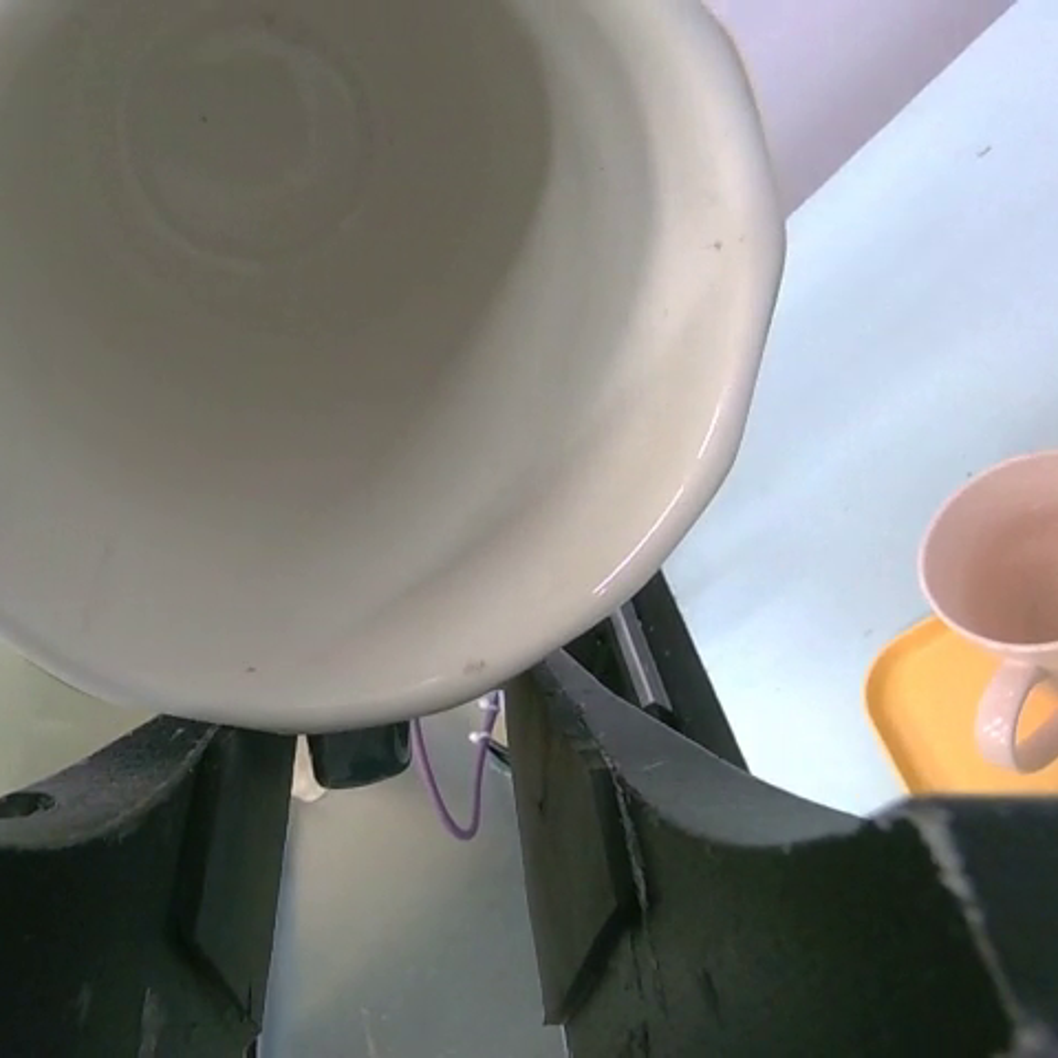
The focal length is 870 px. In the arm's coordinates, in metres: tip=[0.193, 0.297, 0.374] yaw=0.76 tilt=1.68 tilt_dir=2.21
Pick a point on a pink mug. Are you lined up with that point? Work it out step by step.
Pink mug: at (1026, 591)
Where the gripper would land, going straight down: right of the picture
Offset right in the picture ≈ 0.058 m, after correcting for the viewing angle (in raw pixels, the point is left of the landing spot)
Offset up in the picture ≈ 0.171 m
Picture right, in the arm's axes = (cos(yaw), sin(yaw)) = (cos(0.76), sin(0.76)) = (0.725, 0.689)
Picture up, in the arm's axes = (-sin(yaw), cos(yaw)) = (-0.689, 0.725)
Move = offset right * picture right + offset up * picture up = 0.058 * (0.725, 0.689) + 0.171 * (-0.689, 0.725) = (-0.076, 0.164) m
Target = tip + move = (0.193, 0.297) + (-0.076, 0.164) = (0.117, 0.461) m
Length of the move = sqrt((-0.076)^2 + 0.164^2) = 0.181 m
Lined up (within 0.02 m)? 0.181 >= 0.02, so no
